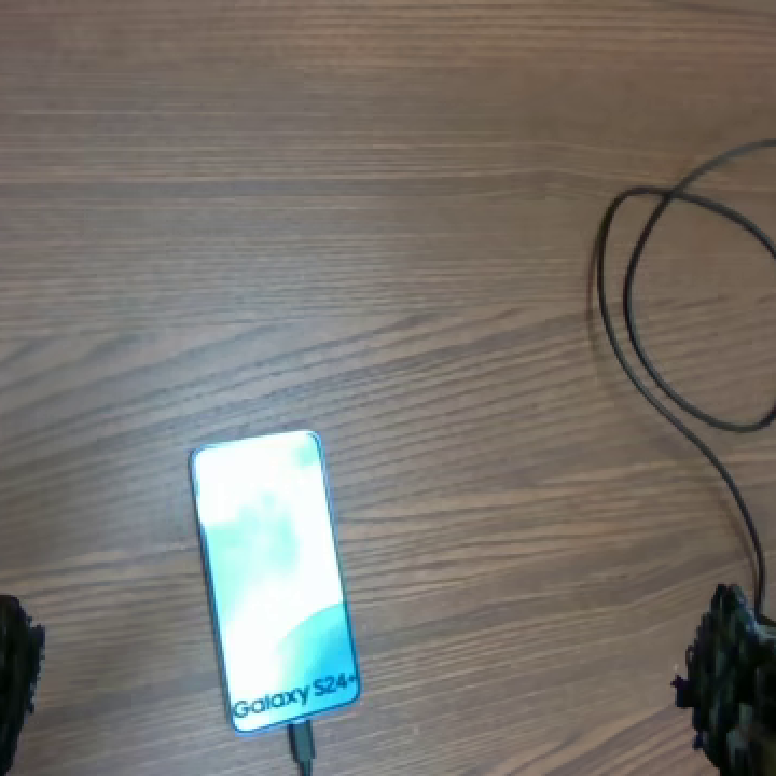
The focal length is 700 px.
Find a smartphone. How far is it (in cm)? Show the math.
Position in the image: (266, 516)
Opposite edges: (251, 438), (297, 718)
Apparent span = √((297 − 251)² + (718 − 438)²) = 284 px
Physical span ≈ 15.9 cm
Depth = focal length × physical span ÷ apparent span = 700 × 15.9 ÷ 284 = 39.2 cm
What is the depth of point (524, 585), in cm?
46.0
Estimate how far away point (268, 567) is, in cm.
39.8
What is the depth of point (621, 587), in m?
0.485
